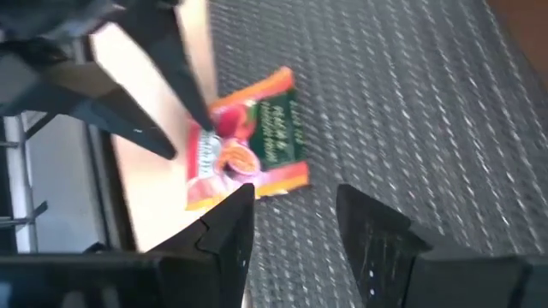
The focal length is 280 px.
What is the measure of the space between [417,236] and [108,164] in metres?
0.216

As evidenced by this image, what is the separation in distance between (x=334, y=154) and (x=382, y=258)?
72 mm

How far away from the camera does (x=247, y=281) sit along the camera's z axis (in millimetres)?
144

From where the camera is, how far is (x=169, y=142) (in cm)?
16.7

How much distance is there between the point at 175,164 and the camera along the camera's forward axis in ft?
0.600

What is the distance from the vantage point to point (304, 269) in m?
0.133

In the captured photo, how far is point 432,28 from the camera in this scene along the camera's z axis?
12.9 centimetres

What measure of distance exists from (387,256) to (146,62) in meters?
0.213

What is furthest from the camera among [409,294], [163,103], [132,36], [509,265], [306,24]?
[163,103]

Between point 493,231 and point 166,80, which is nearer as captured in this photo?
point 493,231

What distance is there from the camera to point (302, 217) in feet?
0.456

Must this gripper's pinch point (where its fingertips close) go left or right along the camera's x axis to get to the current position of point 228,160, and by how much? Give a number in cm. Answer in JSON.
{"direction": "left", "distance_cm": 3.6}

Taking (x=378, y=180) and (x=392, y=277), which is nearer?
(x=392, y=277)

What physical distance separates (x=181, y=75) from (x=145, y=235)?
0.364ft

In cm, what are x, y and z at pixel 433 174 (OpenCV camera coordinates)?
(6.9, 0.9, 11.8)

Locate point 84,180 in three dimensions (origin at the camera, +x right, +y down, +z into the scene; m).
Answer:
(-0.147, 0.021, 0.215)

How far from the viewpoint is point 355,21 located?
0.145 metres

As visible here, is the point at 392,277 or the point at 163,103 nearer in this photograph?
the point at 392,277

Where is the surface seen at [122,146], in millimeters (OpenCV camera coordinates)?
(-114, -6, 209)

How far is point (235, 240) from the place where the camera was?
0.244 feet

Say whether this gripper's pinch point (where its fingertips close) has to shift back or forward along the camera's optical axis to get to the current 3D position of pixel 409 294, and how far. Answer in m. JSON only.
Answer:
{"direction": "back", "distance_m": 0.049}

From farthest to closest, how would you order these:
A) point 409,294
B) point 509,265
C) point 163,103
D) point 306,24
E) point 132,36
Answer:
point 163,103 > point 306,24 > point 132,36 > point 409,294 > point 509,265

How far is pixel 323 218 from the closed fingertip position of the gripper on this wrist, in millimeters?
32

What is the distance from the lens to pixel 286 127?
0.151 metres

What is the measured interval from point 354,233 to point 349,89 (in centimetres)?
7.9

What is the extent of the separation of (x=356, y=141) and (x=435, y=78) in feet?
0.146

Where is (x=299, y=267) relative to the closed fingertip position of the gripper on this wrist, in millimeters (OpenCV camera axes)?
(2, 36, 25)
